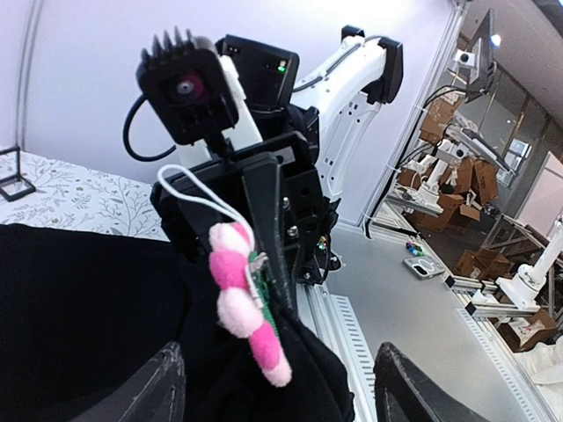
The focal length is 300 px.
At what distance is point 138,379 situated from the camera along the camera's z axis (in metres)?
0.067

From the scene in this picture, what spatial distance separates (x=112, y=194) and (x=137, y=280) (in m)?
0.260

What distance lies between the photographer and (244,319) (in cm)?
8.9

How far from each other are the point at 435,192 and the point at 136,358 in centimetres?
136.4

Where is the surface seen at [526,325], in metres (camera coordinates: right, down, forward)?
(2.027, 0.983, 1.728)

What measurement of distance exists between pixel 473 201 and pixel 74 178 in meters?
4.707

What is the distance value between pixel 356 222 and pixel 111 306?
691 mm

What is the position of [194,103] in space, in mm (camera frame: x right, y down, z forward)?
(-38, -46, 126)

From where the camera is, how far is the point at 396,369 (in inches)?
2.93

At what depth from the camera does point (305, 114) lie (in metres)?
0.295

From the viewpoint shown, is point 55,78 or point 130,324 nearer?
point 130,324

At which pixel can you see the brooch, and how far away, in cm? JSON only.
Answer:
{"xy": [244, 303], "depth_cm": 9.3}

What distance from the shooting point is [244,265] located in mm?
105

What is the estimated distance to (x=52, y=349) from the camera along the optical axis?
24.5 cm

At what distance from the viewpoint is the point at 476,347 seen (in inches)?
19.78

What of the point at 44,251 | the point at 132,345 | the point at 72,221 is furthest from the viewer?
the point at 72,221

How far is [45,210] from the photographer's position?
436mm

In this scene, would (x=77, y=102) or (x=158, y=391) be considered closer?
(x=158, y=391)
